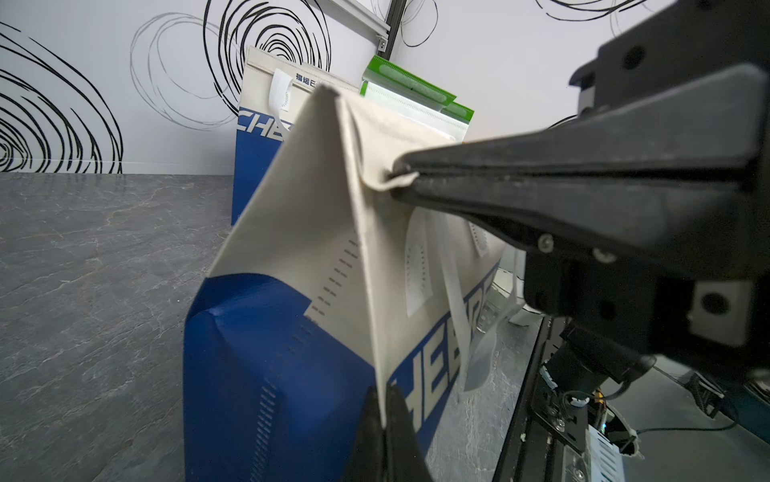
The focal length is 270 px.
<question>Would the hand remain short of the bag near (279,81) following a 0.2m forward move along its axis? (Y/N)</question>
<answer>Y.</answer>
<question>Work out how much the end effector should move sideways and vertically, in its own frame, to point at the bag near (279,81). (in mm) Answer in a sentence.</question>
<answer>To center the bag near (279,81) on the tool axis, the gripper moves 152mm to the left and 109mm up.</answer>
